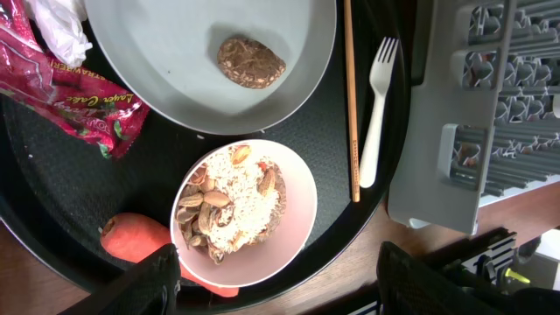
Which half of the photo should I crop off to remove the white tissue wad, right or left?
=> left
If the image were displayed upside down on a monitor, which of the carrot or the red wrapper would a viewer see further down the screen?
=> the red wrapper
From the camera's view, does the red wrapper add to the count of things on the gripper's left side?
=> yes
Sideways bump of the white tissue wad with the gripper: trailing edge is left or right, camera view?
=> right
